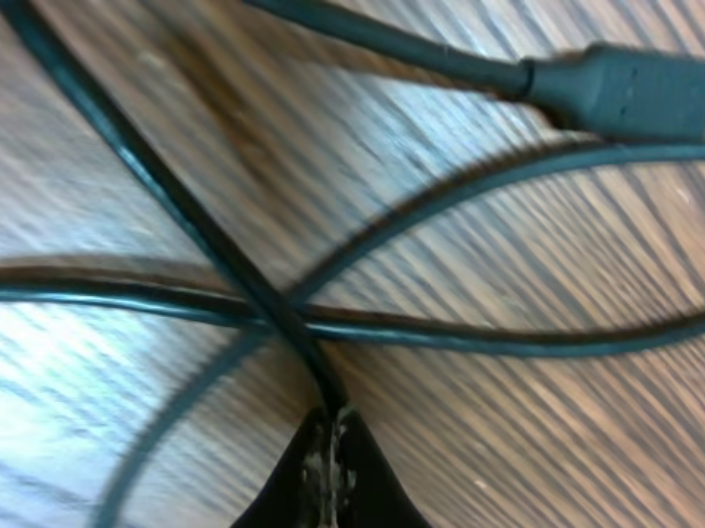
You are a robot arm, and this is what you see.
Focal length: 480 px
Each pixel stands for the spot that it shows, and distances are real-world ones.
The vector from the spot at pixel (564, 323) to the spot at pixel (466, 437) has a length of 33 mm.
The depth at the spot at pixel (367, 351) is 99 mm.
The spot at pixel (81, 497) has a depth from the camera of 99 mm.
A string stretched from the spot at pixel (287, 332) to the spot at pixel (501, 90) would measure 61 mm.
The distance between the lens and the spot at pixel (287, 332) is 94 mm.
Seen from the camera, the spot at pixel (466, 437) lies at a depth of 107 mm.
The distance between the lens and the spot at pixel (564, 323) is 103 mm.
